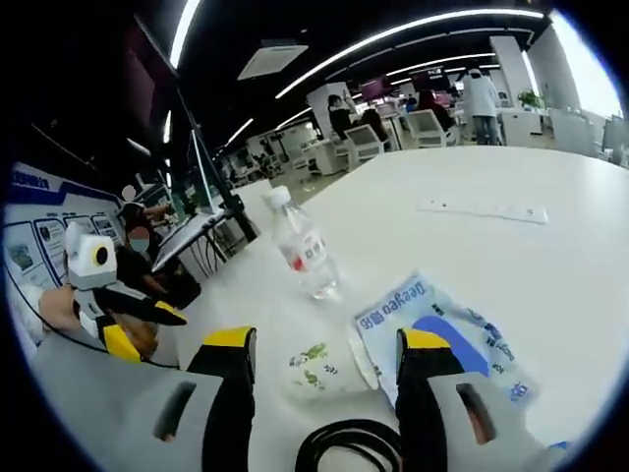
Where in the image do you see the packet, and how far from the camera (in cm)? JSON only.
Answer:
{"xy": [442, 329], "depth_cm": 18.0}

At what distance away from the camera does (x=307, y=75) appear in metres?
3.687

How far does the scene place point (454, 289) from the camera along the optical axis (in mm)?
226

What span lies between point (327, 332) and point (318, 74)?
19.330 feet

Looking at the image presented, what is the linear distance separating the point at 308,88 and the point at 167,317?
6.322 metres

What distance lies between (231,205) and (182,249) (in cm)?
25.7

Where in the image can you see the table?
[561, 265]

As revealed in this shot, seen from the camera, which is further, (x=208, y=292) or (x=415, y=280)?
(x=208, y=292)

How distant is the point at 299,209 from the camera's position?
271 mm

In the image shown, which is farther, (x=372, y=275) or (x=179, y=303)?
(x=179, y=303)

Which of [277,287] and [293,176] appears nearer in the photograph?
[277,287]

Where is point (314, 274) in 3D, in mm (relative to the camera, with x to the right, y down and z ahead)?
(-13, 48, 285)

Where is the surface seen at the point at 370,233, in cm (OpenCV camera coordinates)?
(9.4, -1.3, 42.2)

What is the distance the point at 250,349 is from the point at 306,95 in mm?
6307

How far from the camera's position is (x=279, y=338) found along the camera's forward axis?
27.5 centimetres

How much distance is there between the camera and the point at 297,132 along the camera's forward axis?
512.8cm

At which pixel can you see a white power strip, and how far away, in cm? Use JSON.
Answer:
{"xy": [482, 209], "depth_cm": 32.5}

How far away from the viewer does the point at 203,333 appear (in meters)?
0.340

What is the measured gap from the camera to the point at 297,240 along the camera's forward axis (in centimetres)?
26.1

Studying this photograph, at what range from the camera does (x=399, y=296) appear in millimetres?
234

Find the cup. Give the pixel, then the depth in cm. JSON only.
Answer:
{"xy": [319, 372], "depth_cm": 15.2}
